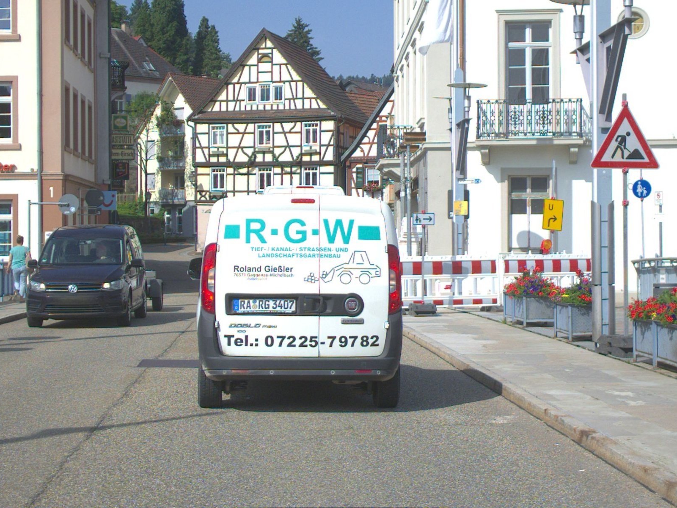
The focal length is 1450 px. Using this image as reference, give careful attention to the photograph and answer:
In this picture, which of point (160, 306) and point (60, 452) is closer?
point (60, 452)

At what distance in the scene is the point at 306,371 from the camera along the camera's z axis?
1191 centimetres

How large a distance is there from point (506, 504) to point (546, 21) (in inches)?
1053

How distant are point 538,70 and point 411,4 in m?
8.78

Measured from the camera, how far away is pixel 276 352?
1200 centimetres

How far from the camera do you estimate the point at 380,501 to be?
8169 mm

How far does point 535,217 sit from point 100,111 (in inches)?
813

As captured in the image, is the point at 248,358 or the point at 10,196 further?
the point at 10,196

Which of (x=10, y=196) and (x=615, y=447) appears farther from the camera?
(x=10, y=196)

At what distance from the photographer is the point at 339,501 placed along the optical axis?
813 centimetres

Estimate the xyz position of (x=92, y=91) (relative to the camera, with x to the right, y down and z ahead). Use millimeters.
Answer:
(-8076, -5300, 47602)

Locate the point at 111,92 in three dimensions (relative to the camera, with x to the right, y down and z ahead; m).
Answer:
(-8.21, -5.79, 52.36)

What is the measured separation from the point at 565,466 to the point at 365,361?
2.79 meters

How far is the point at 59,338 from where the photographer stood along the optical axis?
21.5 metres

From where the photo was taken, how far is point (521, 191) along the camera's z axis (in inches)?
1328

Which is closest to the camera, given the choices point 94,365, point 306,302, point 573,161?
point 306,302

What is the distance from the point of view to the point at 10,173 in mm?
42991

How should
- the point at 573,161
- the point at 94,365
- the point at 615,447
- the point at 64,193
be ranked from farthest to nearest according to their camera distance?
the point at 64,193 > the point at 573,161 > the point at 94,365 > the point at 615,447

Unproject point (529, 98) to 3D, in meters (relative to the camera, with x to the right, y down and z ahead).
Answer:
(5.22, -4.22, 39.51)

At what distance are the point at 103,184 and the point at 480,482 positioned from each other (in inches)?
1642

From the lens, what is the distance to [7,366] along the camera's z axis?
16.8 m

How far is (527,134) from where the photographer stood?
33.7m

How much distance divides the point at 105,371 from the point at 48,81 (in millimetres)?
28445
